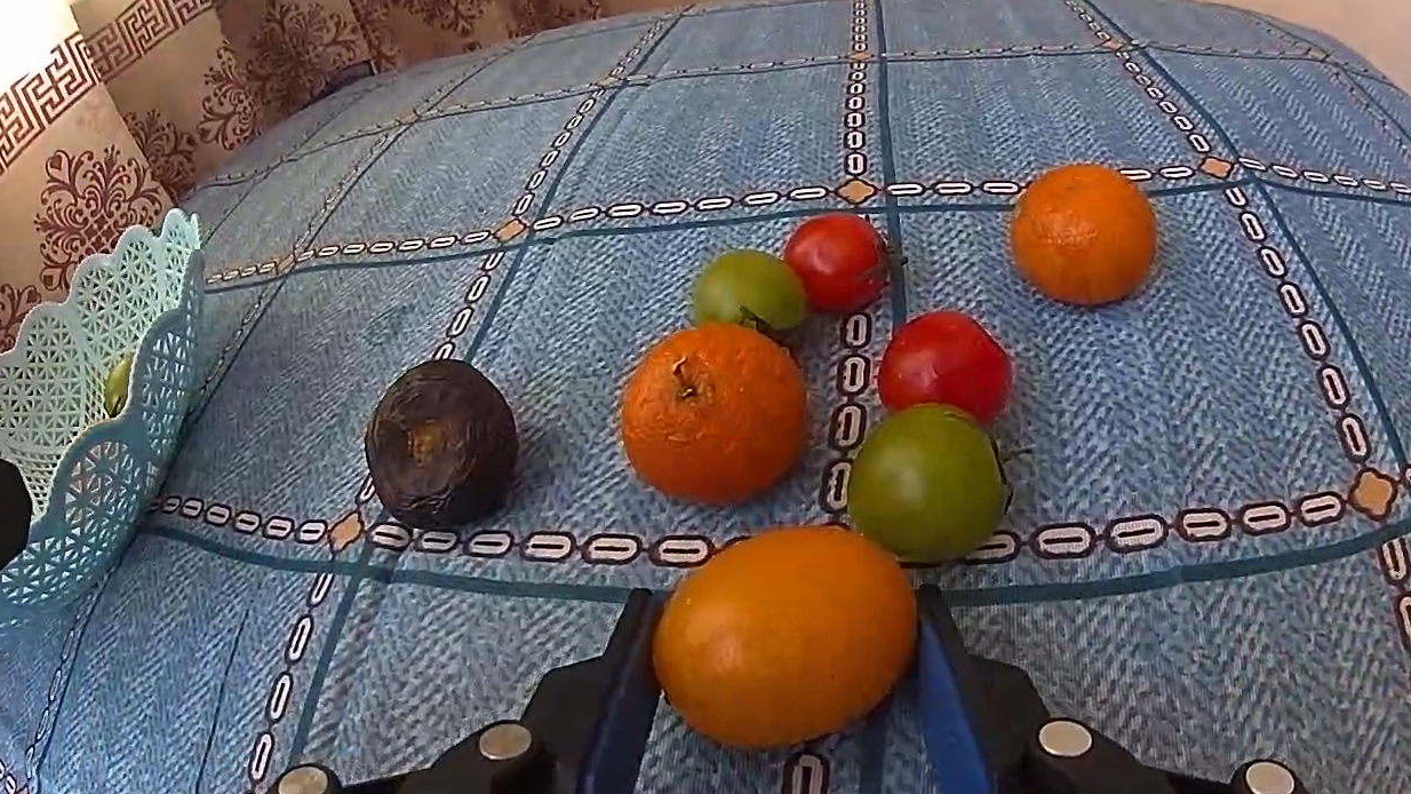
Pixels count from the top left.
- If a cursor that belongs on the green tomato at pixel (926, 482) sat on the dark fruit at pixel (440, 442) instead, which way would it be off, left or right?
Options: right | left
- left
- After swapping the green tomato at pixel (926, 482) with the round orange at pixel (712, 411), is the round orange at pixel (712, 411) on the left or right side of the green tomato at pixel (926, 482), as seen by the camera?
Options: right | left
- right
